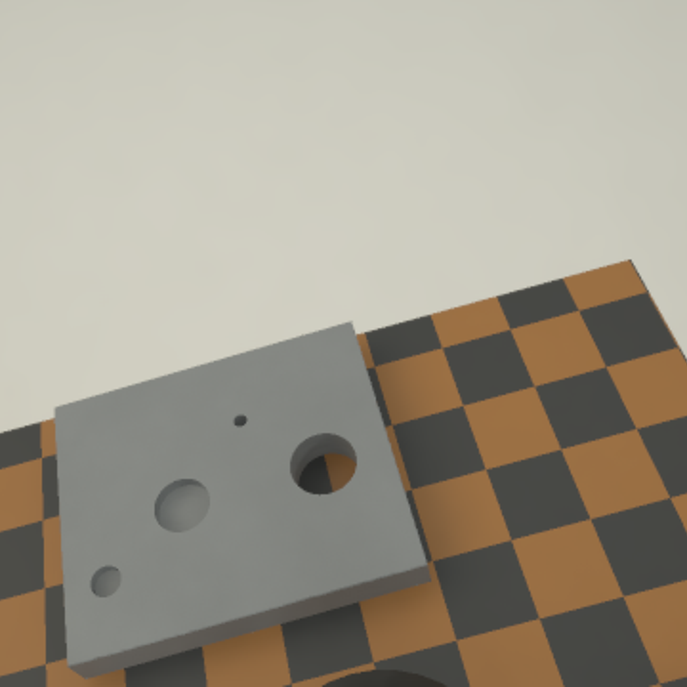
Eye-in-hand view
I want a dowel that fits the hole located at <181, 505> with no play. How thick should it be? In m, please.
0.025
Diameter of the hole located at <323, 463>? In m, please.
0.029
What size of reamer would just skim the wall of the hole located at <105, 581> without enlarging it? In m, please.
0.013
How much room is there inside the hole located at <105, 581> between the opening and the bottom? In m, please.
0.005
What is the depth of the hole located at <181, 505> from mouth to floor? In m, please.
0.006
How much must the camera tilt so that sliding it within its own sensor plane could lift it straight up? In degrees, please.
54
